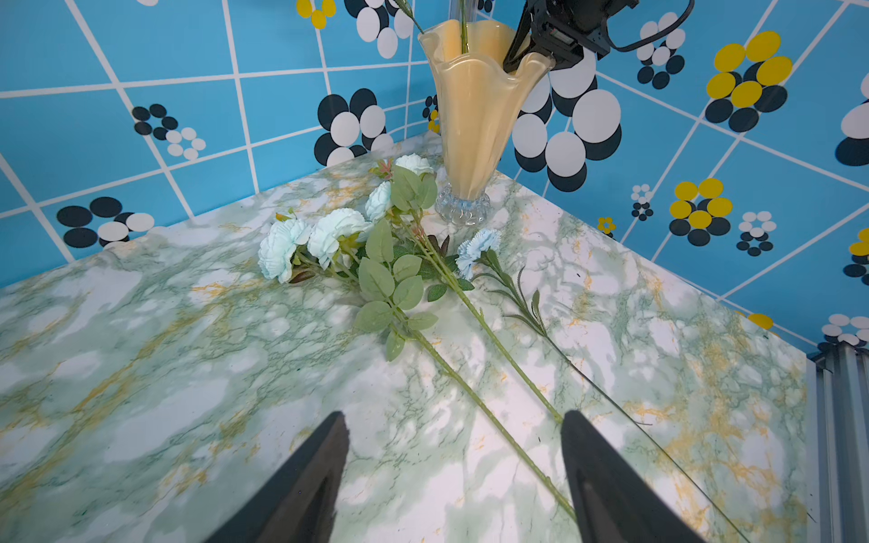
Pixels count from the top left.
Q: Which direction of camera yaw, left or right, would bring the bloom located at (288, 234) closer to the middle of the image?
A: left
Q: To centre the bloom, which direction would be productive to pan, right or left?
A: left
